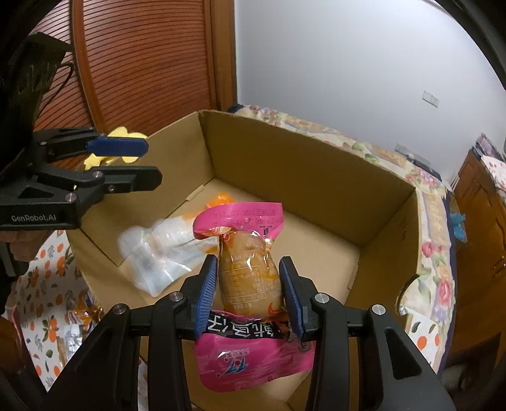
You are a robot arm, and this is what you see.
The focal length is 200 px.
If we cropped this photo down to only its right half, would the part of the cardboard box seen at (350, 230) still be in it?
Answer:
Yes
Pushing it away from the image centre, which direction does the cardboard box seen at (350, 230) go: right or left?
Answer:
Right
